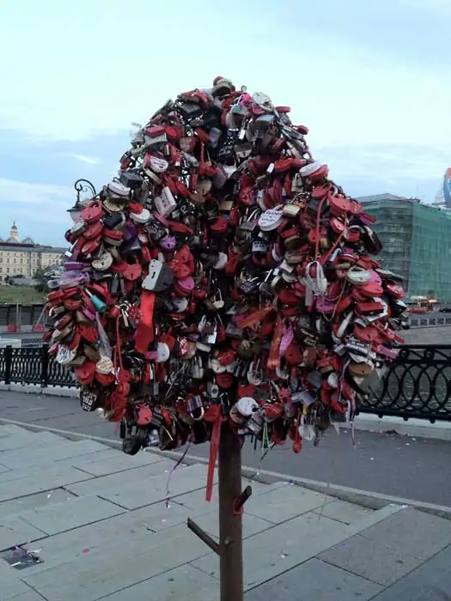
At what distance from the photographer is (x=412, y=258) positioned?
62.4 meters

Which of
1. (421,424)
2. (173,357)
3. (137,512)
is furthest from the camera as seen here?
(421,424)

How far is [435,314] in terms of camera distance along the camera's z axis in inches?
2500

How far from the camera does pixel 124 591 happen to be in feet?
11.4

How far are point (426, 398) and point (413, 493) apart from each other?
2842 mm

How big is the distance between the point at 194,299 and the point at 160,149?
2.38ft

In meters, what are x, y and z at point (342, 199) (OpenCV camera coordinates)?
(0.48, -0.41, 2.25)

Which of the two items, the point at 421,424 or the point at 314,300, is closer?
the point at 314,300

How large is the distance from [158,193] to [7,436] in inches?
290

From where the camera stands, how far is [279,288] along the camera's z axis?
2336mm

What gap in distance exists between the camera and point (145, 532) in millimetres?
4477

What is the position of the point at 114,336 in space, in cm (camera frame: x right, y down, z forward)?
(-49, 16, 240)

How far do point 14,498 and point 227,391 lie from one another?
3.74 m

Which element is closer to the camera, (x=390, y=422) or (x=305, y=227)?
(x=305, y=227)

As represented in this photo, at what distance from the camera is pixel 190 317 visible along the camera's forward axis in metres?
2.72

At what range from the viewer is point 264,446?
2.50 metres

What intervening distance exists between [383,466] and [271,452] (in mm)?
1363

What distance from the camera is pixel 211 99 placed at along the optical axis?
2.68 metres

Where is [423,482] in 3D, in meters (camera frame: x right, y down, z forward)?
(1.99, 1.83, 5.50)

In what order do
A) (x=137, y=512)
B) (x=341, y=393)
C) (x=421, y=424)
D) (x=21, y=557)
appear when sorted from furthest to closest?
(x=421, y=424)
(x=137, y=512)
(x=21, y=557)
(x=341, y=393)

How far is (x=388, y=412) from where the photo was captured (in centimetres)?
792

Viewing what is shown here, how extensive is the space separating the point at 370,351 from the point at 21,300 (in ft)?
261

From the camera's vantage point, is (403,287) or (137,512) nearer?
(403,287)
